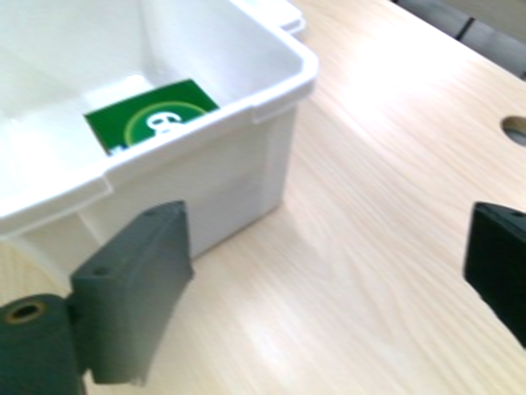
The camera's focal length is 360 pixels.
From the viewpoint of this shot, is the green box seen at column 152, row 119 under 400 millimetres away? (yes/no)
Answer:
Yes
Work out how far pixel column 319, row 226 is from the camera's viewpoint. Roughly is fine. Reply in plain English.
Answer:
Pixel column 319, row 226 appears at a camera distance of 276 millimetres.
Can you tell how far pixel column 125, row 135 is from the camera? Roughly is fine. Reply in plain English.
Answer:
The camera's distance to pixel column 125, row 135 comes out to 223 millimetres.
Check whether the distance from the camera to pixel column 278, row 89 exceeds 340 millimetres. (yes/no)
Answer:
No
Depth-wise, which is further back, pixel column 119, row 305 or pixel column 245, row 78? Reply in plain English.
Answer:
Out of pixel column 119, row 305 and pixel column 245, row 78, the one further from the camera is pixel column 245, row 78.
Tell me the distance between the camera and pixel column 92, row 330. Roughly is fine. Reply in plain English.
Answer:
Pixel column 92, row 330 is at a depth of 69 millimetres.
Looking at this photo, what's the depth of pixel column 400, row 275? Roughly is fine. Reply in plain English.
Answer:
The camera is separated from pixel column 400, row 275 by 252 millimetres.
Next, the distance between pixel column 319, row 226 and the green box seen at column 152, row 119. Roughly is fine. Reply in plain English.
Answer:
The green box seen at column 152, row 119 lies at a distance from pixel column 319, row 226 of about 142 millimetres.
